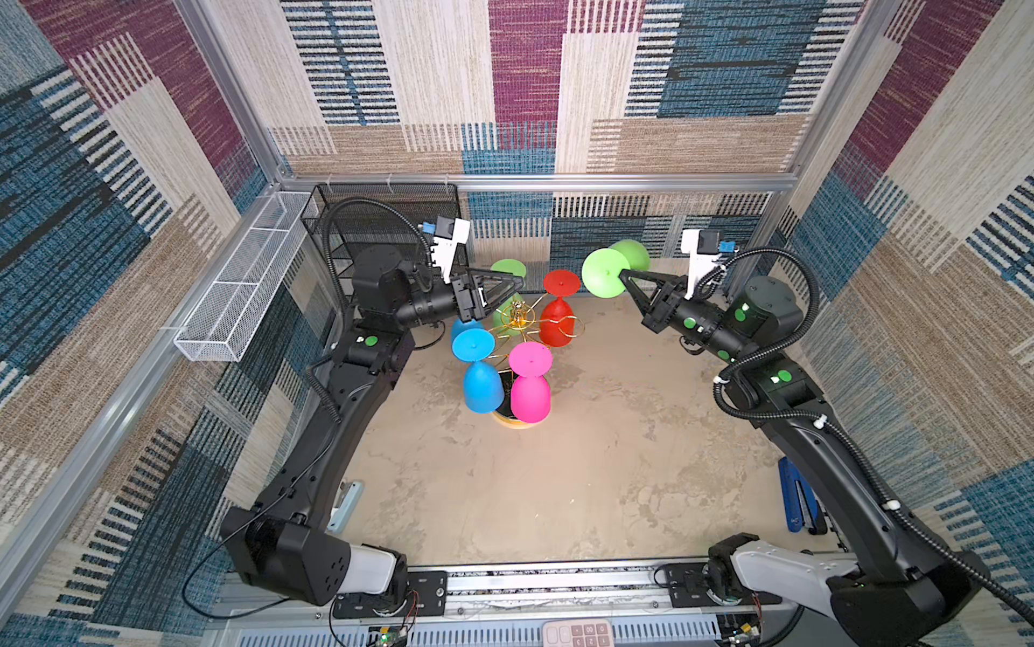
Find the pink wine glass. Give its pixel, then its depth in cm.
(530, 399), 77.3 cm
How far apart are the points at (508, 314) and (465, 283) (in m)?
0.217
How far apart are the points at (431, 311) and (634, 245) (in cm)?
38.0
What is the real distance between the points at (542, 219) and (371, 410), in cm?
73.4
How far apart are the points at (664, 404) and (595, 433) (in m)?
0.190
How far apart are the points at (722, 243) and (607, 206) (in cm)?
56.8
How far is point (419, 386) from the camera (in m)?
1.035
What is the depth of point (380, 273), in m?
0.492
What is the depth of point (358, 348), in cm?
51.3
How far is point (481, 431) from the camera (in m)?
0.958
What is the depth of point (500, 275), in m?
0.571
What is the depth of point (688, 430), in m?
0.960
